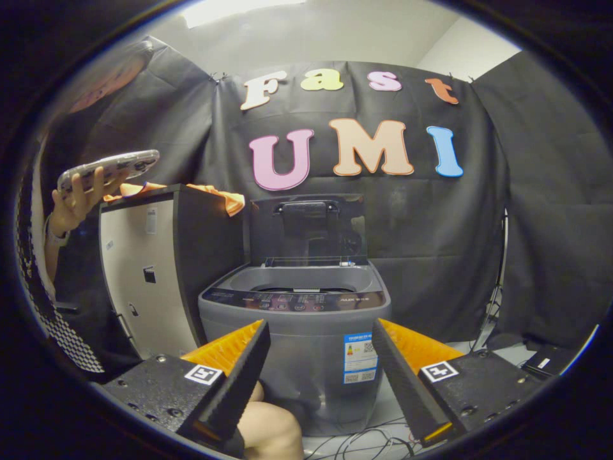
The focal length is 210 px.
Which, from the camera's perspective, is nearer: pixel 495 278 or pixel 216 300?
pixel 216 300

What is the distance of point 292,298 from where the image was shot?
1.215 ft

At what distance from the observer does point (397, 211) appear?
777 mm

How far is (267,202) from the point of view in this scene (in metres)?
0.619

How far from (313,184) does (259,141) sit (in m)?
0.355

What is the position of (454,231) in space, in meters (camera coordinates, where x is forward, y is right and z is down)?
(0.736, 0.629, 0.001)

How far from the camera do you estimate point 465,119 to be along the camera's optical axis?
702 millimetres

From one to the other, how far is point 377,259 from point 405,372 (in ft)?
2.539

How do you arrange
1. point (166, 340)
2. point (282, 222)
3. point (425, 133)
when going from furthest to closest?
point (425, 133) > point (282, 222) > point (166, 340)

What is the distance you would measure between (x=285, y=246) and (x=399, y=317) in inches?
25.35

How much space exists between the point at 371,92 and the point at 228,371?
3.798 feet

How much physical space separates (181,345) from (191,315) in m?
0.134

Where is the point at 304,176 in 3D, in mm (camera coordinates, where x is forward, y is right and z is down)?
(826, -10, -252)

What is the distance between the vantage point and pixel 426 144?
742mm

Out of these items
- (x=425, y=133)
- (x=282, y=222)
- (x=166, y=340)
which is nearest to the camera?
(x=166, y=340)

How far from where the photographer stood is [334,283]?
55.7cm

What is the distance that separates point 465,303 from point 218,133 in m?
1.567

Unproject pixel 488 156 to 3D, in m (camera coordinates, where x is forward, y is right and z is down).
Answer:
(0.687, 0.894, -0.448)

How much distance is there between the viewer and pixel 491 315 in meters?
0.815

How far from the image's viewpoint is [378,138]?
2.462 ft

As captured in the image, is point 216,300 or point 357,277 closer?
point 216,300

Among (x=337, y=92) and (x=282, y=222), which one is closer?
(x=282, y=222)

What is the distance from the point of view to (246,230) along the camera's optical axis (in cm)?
64.8
